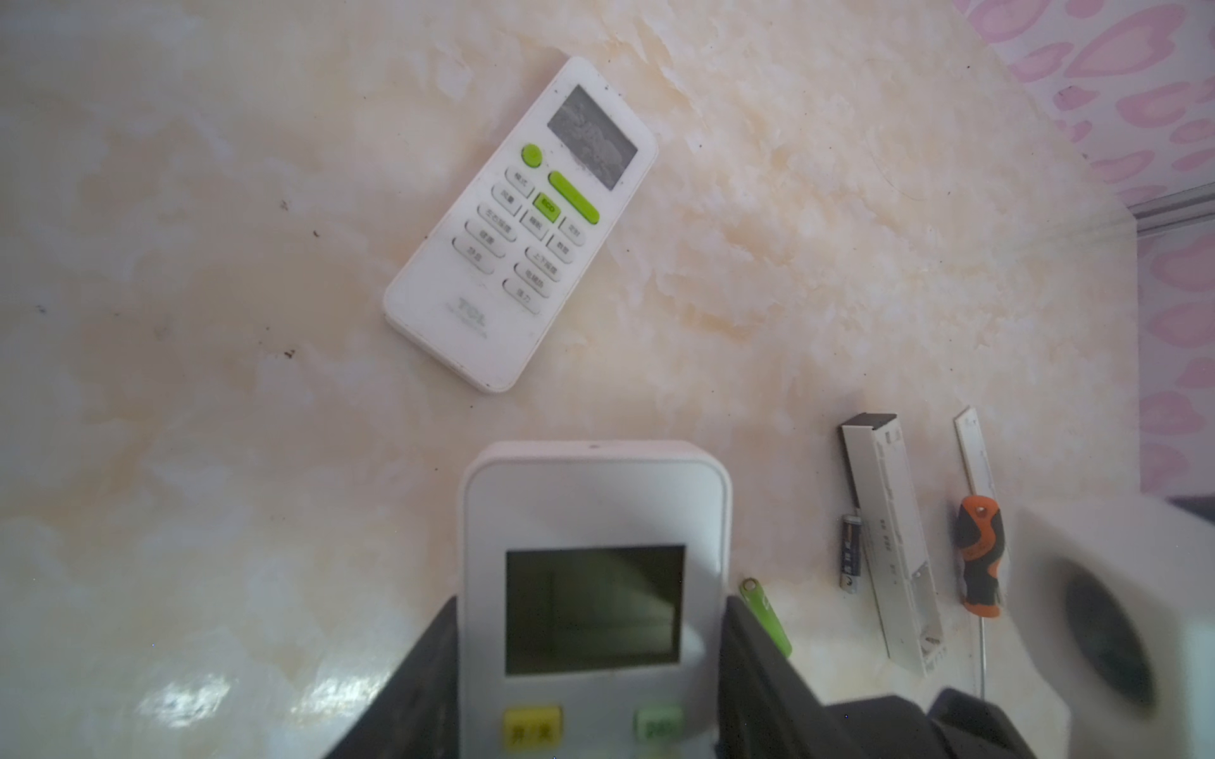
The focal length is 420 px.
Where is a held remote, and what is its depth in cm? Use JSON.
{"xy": [595, 513], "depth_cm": 8.1}
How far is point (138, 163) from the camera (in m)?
0.133
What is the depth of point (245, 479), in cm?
13.9
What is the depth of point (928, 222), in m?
0.333
